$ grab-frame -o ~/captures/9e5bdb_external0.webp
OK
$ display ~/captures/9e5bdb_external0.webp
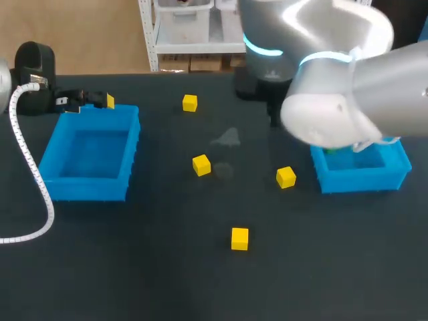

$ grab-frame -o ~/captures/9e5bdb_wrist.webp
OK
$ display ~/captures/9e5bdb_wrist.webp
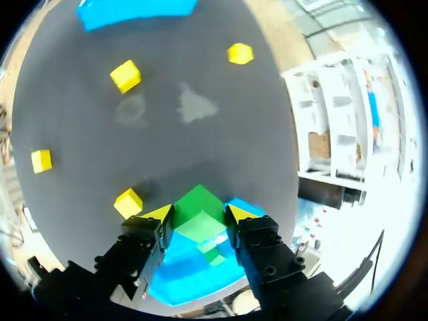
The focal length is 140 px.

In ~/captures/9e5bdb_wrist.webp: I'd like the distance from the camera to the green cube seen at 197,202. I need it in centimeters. 9.9 cm
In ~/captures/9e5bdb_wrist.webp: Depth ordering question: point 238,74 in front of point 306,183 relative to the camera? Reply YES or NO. YES
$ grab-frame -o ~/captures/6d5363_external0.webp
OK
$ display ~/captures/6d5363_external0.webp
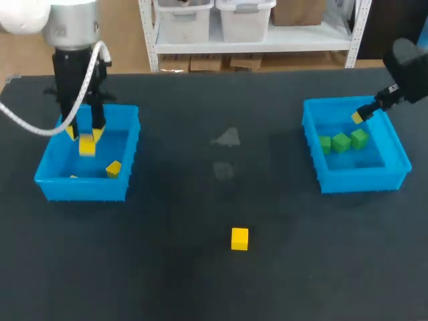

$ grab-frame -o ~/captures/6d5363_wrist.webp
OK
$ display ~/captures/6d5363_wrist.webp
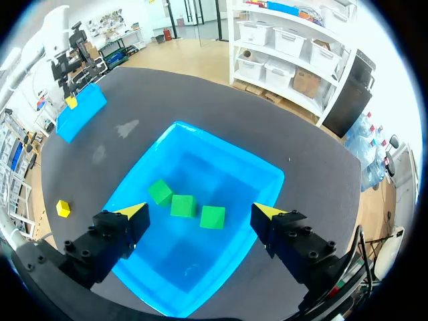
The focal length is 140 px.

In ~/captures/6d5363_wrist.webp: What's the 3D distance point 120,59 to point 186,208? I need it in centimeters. 410.7 cm
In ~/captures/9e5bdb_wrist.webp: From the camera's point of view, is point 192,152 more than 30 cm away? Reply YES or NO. NO
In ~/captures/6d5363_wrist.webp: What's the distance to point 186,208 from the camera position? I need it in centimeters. 17.6 cm
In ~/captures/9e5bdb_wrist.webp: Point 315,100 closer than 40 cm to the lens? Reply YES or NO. NO
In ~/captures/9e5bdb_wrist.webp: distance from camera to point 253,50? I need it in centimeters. 23.6 cm
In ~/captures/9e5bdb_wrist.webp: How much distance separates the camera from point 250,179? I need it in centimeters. 25.8 cm
